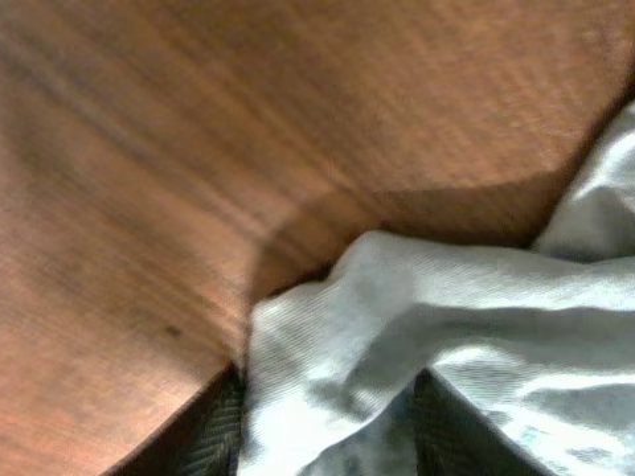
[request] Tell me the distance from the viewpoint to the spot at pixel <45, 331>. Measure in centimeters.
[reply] I'd estimate 8.5cm.
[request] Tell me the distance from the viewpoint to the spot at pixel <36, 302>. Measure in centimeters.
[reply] I'd estimate 8.2cm.
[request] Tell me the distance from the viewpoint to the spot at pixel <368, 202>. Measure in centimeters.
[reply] I'd estimate 8.8cm.
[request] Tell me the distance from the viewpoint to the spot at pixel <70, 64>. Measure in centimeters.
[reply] I'd estimate 7.0cm.
